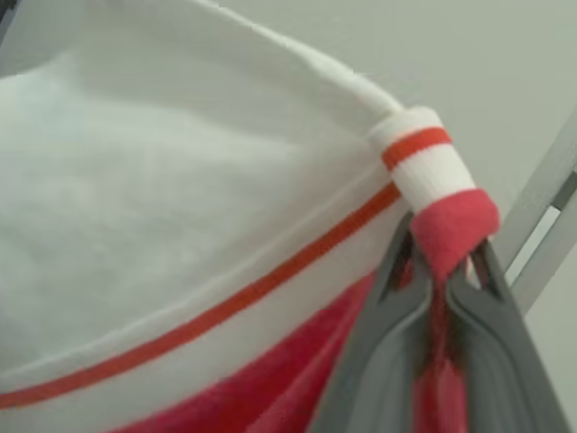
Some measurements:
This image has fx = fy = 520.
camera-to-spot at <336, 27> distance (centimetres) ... 70.8
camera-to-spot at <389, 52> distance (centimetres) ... 66.7
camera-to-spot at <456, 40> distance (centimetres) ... 61.9
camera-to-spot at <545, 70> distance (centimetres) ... 56.1
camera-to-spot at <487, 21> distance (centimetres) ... 59.8
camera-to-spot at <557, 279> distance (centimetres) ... 55.7
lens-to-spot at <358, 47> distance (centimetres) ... 69.1
